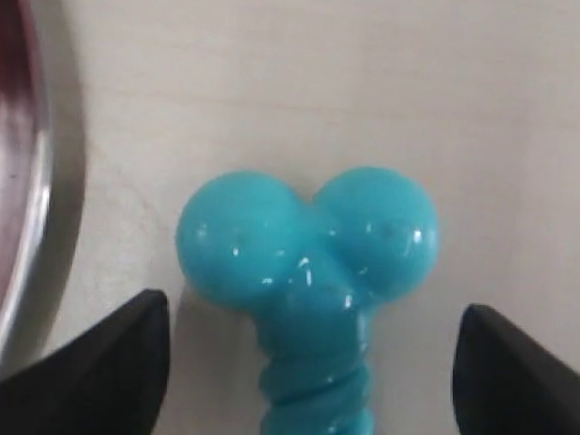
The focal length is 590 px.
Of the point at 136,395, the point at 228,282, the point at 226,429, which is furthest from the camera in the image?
the point at 226,429

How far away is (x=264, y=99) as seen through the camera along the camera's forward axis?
0.157 m

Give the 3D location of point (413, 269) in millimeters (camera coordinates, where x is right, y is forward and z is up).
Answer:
(27, 130, -11)

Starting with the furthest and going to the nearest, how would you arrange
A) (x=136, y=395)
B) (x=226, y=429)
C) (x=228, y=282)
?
(x=226, y=429) → (x=228, y=282) → (x=136, y=395)

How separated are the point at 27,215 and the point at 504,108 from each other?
12.5cm

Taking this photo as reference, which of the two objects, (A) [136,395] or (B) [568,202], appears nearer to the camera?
(A) [136,395]

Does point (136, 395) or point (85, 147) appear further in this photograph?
point (85, 147)

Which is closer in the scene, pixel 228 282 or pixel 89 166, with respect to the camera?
pixel 228 282

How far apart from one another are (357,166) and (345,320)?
47 millimetres

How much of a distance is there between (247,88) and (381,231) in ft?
0.185

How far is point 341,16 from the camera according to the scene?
0.525 feet

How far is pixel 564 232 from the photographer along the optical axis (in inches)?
6.22

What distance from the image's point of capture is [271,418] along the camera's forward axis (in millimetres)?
129

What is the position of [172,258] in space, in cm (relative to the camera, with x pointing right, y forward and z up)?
(-3.0, 15.1, -1.0)

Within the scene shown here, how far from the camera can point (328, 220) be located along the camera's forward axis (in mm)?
129

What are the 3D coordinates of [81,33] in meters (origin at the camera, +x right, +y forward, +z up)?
(-0.055, 0.155, 0.048)

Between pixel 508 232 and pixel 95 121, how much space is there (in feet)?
0.368

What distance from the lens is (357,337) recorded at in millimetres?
128

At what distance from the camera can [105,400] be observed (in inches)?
3.04

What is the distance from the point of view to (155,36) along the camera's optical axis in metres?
0.157

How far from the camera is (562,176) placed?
6.28 inches

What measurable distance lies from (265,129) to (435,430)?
87 mm

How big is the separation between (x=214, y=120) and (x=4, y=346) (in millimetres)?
73
